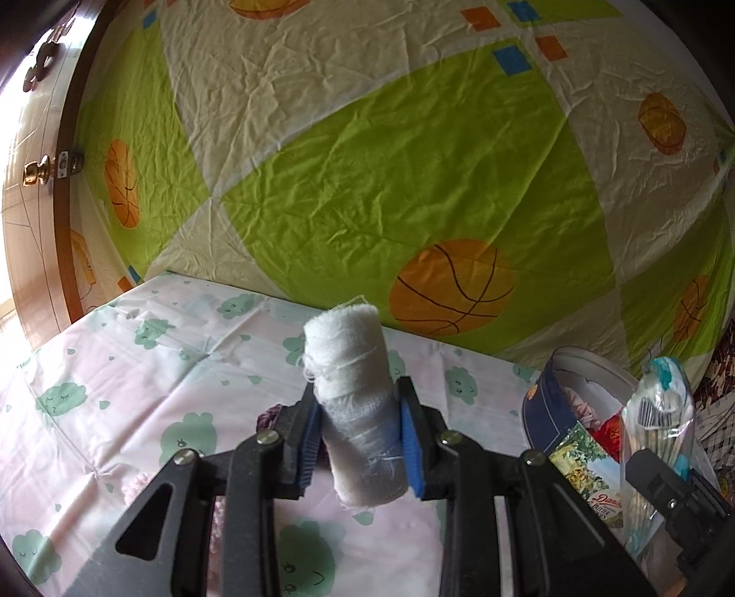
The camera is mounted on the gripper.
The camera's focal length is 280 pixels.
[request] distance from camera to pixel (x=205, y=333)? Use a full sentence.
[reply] The distance from the camera to pixel (x=205, y=333) is 0.289 metres.
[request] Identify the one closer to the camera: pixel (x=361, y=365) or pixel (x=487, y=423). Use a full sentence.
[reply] Of pixel (x=361, y=365) and pixel (x=487, y=423), the lower depth value goes to pixel (x=361, y=365).
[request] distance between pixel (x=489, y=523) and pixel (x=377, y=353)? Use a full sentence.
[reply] As the crow flies, pixel (x=489, y=523) to pixel (x=377, y=353) is 0.070 metres.
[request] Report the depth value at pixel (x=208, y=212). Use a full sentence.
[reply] The estimated depth of pixel (x=208, y=212) from the camera is 0.314 metres.
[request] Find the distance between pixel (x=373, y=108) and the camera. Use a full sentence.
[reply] The photo places pixel (x=373, y=108) at a depth of 0.231 metres.
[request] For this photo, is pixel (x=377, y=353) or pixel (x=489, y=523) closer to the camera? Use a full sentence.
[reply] Depth-wise, of pixel (x=377, y=353) and pixel (x=489, y=523), the nearer is pixel (x=489, y=523).
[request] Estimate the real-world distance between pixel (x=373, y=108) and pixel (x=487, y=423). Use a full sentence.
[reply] Pixel (x=487, y=423) lies at a distance from pixel (x=373, y=108) of about 0.348 metres.
